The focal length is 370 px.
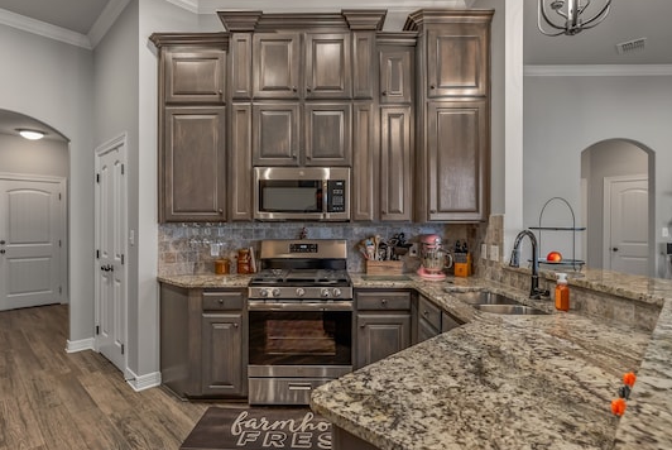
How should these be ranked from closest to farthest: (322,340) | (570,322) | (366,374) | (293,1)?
(366,374) < (570,322) < (322,340) < (293,1)

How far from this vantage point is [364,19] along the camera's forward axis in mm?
2942

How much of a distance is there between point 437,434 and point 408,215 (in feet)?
7.88

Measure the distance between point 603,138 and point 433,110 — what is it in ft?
10.9

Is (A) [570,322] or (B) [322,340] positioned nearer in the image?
(A) [570,322]

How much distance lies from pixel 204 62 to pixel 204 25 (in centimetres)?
60

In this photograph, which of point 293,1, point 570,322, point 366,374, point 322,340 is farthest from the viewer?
point 293,1

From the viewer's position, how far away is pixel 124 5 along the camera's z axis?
122 inches

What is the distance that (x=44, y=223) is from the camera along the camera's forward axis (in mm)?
5704

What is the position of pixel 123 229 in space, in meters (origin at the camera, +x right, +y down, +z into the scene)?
(-1.88, 0.04, 3.11)

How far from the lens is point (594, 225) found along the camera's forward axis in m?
6.64

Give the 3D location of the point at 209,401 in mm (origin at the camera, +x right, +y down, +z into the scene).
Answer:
(-954, 1314, 2678)

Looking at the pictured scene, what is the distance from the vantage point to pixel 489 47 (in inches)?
116

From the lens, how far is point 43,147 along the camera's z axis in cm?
580

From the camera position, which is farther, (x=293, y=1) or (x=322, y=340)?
(x=293, y=1)

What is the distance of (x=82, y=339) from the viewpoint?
12.0 feet

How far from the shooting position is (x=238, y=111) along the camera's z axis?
9.71ft

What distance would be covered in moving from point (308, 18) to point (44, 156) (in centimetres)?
545

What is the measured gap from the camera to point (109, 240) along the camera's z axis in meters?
3.34

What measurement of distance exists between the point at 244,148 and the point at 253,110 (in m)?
0.32

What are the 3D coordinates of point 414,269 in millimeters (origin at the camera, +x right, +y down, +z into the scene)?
(712, 411, 3415)

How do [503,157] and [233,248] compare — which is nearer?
[503,157]

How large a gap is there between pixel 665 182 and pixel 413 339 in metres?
4.66
